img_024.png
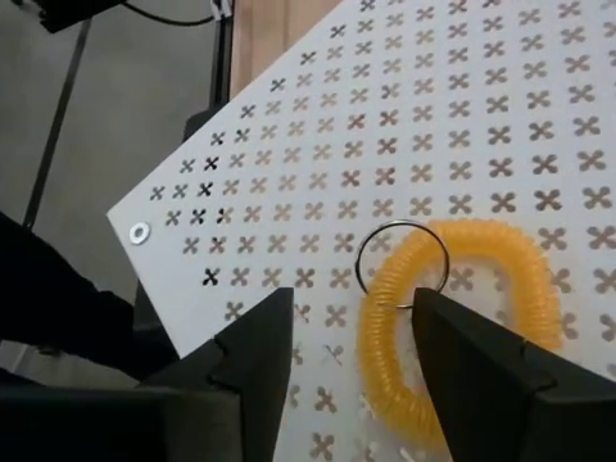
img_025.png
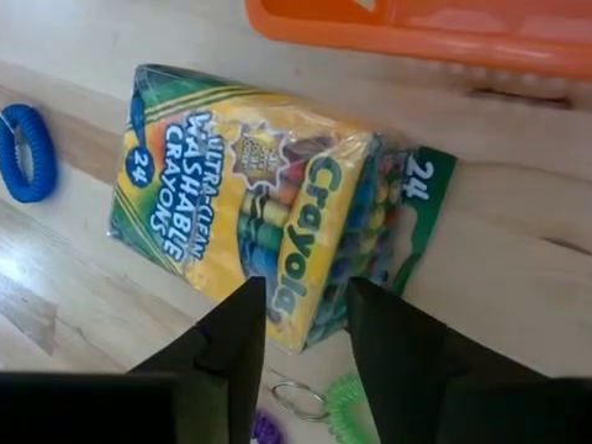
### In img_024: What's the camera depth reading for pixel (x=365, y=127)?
14.3 cm

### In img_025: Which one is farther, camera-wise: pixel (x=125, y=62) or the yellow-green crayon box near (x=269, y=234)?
pixel (x=125, y=62)

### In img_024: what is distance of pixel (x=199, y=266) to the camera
14.2 cm

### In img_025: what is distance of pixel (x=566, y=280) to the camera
11.7 cm

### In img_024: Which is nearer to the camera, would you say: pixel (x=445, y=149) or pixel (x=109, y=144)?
pixel (x=445, y=149)

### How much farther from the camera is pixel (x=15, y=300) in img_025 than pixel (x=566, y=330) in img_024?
16.5 cm

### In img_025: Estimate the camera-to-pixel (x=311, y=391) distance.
16.2 cm

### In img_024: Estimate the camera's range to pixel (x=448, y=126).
13.1 cm

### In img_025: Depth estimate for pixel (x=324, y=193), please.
11.2 cm

